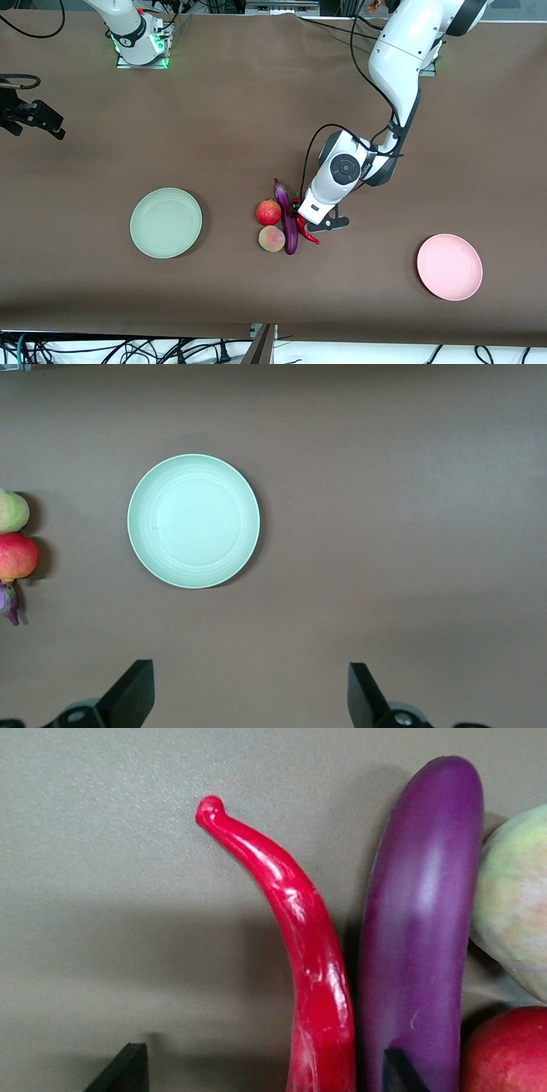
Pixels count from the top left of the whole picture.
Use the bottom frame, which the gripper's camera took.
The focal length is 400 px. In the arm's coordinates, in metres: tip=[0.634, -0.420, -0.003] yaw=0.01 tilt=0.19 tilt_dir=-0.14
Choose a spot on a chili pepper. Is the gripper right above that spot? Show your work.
Chili pepper: pixel (305, 990)
Where the gripper would land: (264, 1047)
Offset right in the picture ≈ 0.013 m
Offset up in the picture ≈ 0.031 m
Picture right, in the arm's axes = (cos(yaw), sin(yaw)) = (cos(0.01), sin(0.01)) = (1.000, 0.010)
Picture up, in the arm's axes = (-sin(yaw), cos(yaw)) = (-0.010, 1.000)
Move = offset right × picture right + offset up × picture up = 0.013 × (1.000, 0.010) + 0.031 × (-0.010, 1.000) = (0.013, 0.031) m
Target = tip + move = (0.634, -0.420) + (0.013, 0.031) = (0.647, -0.389) m
Distance to move = √(0.013² + 0.031²) = 0.034 m
Lined up (within 0.02 m)? 0.034 ≥ 0.02, so no
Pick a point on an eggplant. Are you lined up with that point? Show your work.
Eggplant: pixel (418, 951)
Where the gripper would land: (264, 1047)
Offset right in the picture ≈ 0.051 m
Offset up in the picture ≈ 0.045 m
Picture right, in the arm's axes = (cos(yaw), sin(yaw)) = (cos(0.01), sin(0.01)) = (1.000, 0.010)
Picture up, in the arm's axes = (-sin(yaw), cos(yaw)) = (-0.010, 1.000)
Move = offset right × picture right + offset up × picture up = 0.051 × (1.000, 0.010) + 0.045 × (-0.010, 1.000) = (0.051, 0.046) m
Target = tip + move = (0.634, -0.420) + (0.051, 0.046) = (0.685, -0.374) m
Distance to move = √(0.051² + 0.046²) = 0.069 m
Lined up (within 0.02 m)? 0.069 ≥ 0.02, so no
